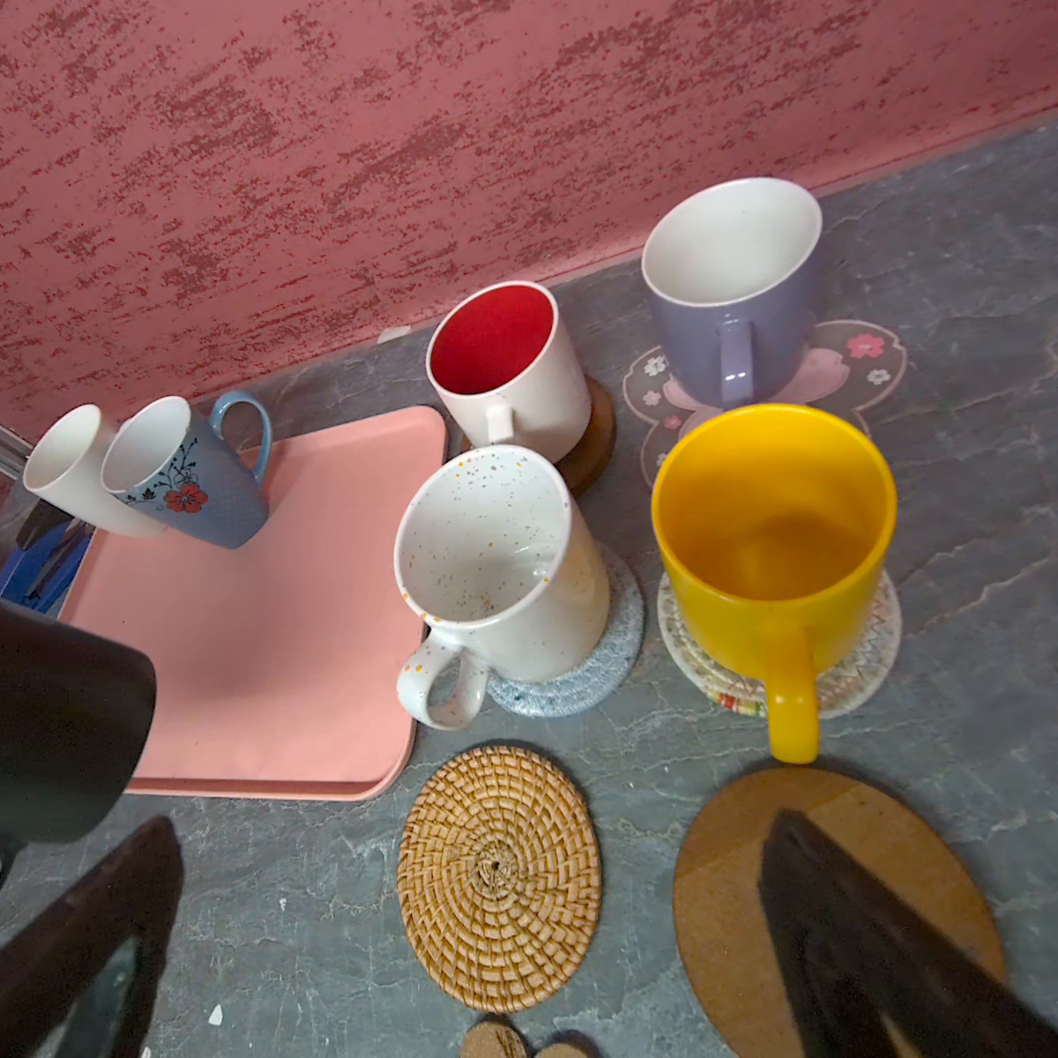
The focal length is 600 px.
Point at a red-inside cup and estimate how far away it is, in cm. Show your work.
Position in the image: (494, 336)
Opposite edges: (434, 377), (551, 299)
Span in pixels = √((551 - 434)² + (377 - 299)²) = 141 px
Real span ≈ 8.3 cm
Depth = focal length × real span / span in pixels = 600 × 8.3 / 141 = 35.3 cm
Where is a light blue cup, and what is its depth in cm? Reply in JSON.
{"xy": [176, 475], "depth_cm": 41.3}
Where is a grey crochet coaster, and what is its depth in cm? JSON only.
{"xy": [588, 685], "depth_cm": 31.6}
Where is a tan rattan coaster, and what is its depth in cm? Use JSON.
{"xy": [500, 868], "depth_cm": 29.1}
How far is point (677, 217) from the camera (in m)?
0.336
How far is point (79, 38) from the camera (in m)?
0.394
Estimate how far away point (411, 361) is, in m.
0.524
